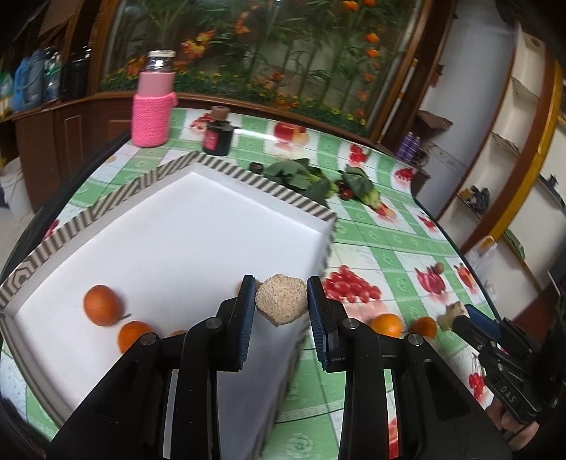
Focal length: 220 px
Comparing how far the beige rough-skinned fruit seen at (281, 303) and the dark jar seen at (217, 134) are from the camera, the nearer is the beige rough-skinned fruit.
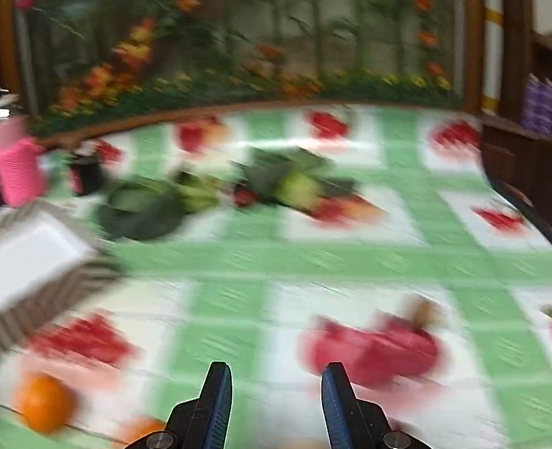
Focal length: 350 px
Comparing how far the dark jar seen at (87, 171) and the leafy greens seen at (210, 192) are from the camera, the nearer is the leafy greens.
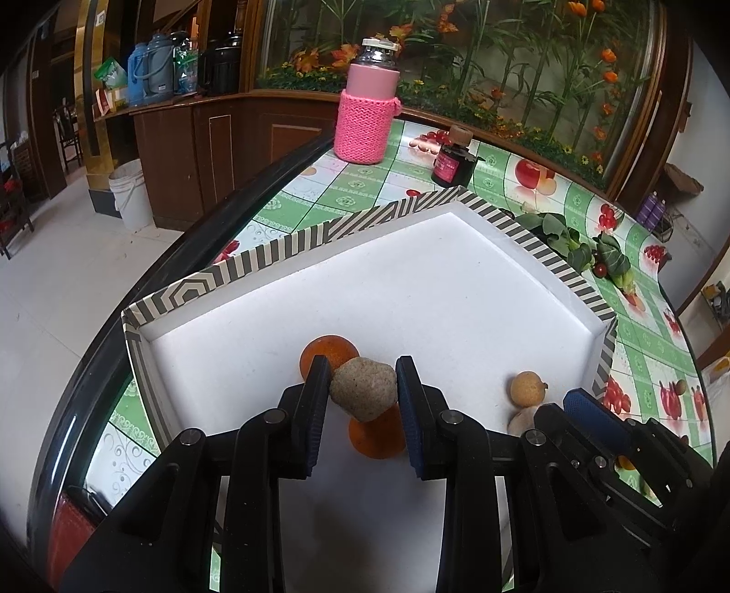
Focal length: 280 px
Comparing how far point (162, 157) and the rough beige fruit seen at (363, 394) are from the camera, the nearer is the rough beige fruit seen at (363, 394).
